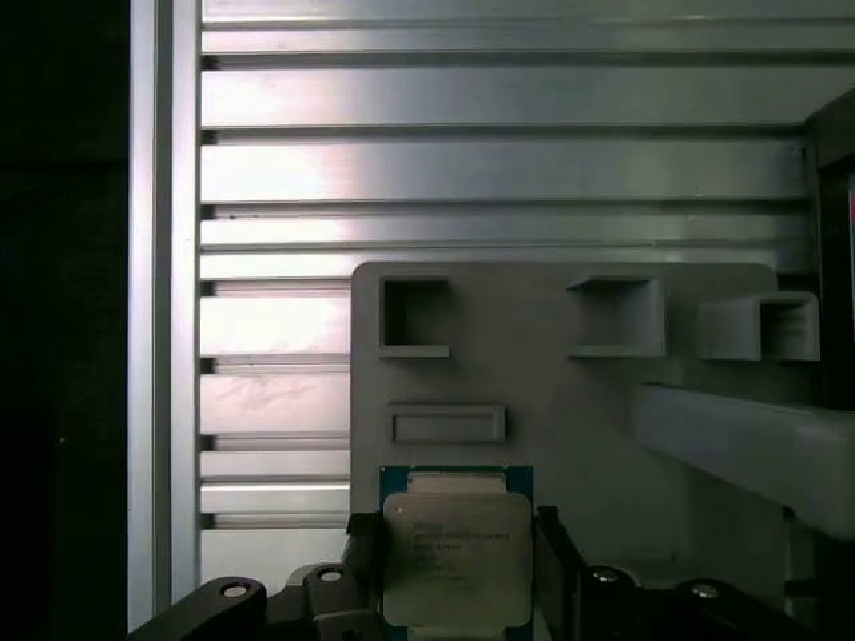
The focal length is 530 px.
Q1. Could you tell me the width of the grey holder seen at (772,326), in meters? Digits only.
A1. 0.029

